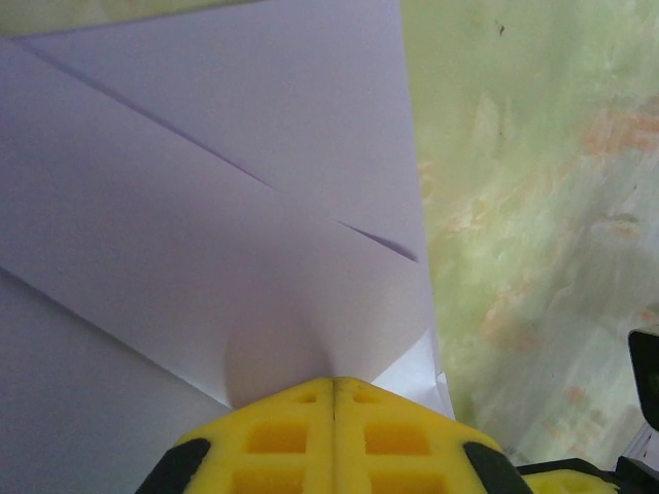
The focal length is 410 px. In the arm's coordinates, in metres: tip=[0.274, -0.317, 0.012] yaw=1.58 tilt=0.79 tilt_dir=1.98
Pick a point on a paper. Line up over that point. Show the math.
Paper: pixel (206, 206)
Spot straight below the gripper: (334, 373)
Offset right in the picture ~ -0.030 m
Offset up in the picture ~ 0.042 m
Picture right, in the arm's axes = (cos(yaw), sin(yaw)) = (cos(1.58), sin(1.58)) = (-0.009, 1.000)
Picture up, in the arm's axes = (-sin(yaw), cos(yaw)) = (-1.000, -0.009)
Move = offset right * picture right + offset up * picture up = -0.030 * (-0.009, 1.000) + 0.042 * (-1.000, -0.009) = (-0.042, -0.030) m
Target = tip + move = (0.274, -0.317) + (-0.042, -0.030) = (0.232, -0.347) m
Distance to move = sqrt((-0.042)**2 + (-0.030)**2) = 0.052 m
Lined up before moving (within 0.02 m)? 0.052 >= 0.02, so no
